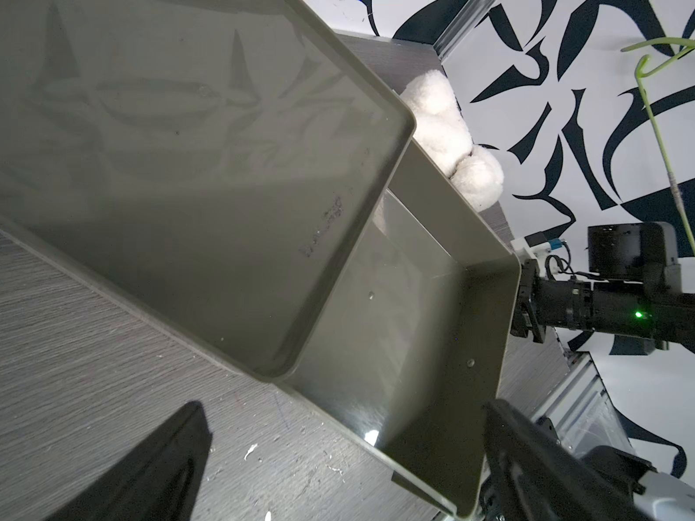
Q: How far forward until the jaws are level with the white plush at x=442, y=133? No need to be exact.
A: Something like 38 centimetres.
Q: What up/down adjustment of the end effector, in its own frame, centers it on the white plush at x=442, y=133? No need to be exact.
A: Go 4 centimetres up.
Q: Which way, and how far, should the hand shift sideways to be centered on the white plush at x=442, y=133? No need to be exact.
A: Something like 14 centimetres right.
